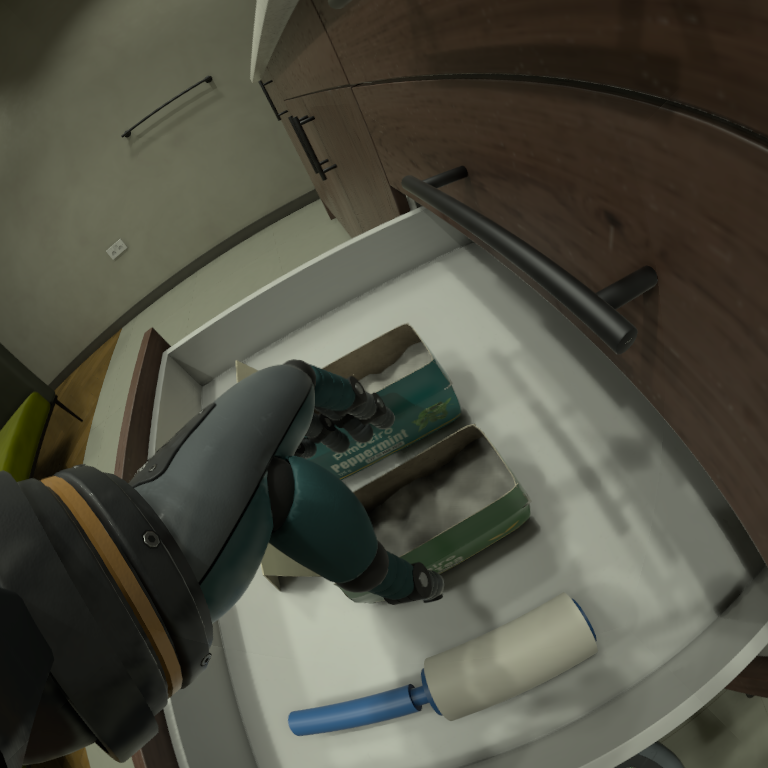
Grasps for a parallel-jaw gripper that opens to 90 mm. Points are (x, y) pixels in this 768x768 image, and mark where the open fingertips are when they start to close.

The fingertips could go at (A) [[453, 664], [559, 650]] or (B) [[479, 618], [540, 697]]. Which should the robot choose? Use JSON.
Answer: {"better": "B", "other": "too_narrow"}

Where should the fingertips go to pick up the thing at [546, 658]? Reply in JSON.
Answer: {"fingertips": [[485, 616], [527, 701]]}

